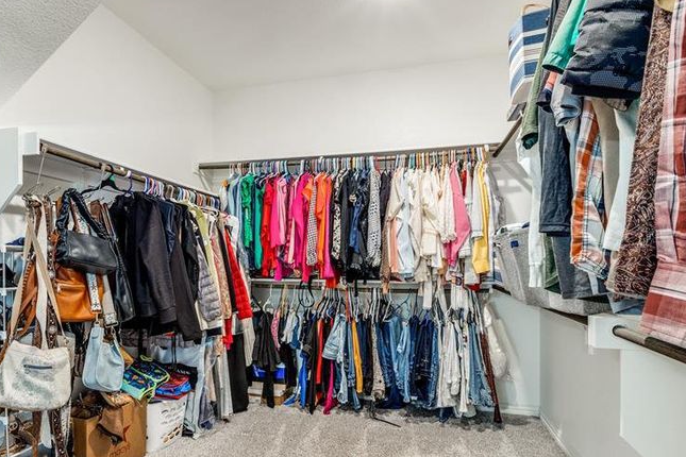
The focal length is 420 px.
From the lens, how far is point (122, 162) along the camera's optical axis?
8.65ft

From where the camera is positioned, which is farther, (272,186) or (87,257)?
(272,186)

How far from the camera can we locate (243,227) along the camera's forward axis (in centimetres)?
327

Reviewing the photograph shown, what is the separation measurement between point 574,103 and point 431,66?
9.04ft

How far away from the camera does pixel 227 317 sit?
265 centimetres

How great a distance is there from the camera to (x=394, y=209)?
9.97 feet

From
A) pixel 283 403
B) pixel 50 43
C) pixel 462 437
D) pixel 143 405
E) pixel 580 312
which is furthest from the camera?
pixel 283 403

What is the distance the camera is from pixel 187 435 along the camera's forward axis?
8.27 ft

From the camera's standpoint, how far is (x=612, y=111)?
0.94m

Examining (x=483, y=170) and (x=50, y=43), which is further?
(x=483, y=170)

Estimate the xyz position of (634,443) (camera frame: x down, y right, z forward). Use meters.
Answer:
(0.59, 0.79, 1.20)

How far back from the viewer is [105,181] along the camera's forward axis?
214cm

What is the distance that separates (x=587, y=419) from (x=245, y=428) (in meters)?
1.98

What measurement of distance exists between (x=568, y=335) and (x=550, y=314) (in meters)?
0.25

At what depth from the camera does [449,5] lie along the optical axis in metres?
2.75

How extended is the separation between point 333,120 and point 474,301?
5.98ft

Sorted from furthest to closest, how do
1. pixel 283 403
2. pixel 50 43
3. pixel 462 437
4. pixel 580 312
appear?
pixel 283 403 → pixel 462 437 → pixel 50 43 → pixel 580 312

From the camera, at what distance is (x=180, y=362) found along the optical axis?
2.61 metres

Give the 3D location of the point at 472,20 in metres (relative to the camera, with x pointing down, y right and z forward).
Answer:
(-1.32, 0.81, 2.92)

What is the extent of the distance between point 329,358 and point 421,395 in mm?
704

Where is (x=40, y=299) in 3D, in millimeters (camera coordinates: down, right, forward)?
(286, -1224, 1559)

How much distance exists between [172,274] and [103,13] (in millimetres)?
1670

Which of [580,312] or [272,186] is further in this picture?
[272,186]
